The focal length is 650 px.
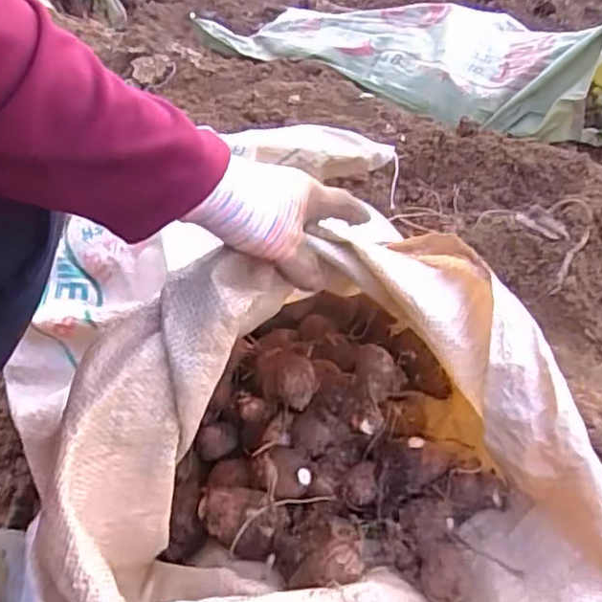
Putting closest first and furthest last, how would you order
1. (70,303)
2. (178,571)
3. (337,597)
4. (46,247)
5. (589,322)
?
(46,247), (337,597), (178,571), (70,303), (589,322)

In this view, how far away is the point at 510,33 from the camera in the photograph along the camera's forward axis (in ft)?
4.694

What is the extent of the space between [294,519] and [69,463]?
22.3 cm

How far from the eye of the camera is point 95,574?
416 millimetres

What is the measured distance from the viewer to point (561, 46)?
129.8cm

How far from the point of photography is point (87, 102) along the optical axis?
0.346 metres

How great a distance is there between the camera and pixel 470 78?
1.341 metres

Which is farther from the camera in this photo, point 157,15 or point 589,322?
point 157,15

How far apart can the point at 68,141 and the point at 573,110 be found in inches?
45.88

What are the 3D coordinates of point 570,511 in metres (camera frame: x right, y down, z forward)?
(0.205, 0.157, 0.502)

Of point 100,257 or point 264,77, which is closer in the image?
point 100,257

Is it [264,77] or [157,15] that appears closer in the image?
[264,77]

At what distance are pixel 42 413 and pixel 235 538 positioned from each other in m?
0.192

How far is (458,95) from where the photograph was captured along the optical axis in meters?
1.313

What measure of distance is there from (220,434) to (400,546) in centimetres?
20.2

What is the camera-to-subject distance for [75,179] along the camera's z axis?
0.365 meters

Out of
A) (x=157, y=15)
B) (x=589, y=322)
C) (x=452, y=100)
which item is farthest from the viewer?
(x=157, y=15)

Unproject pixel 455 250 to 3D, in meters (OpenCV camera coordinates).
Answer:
(0.132, -0.044, 0.544)

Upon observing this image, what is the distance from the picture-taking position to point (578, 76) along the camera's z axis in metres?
1.237

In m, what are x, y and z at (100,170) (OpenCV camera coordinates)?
(-0.111, -0.074, 0.363)

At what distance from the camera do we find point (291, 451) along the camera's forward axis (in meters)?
0.594

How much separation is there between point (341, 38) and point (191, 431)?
1.240 m

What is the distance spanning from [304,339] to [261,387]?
71 millimetres
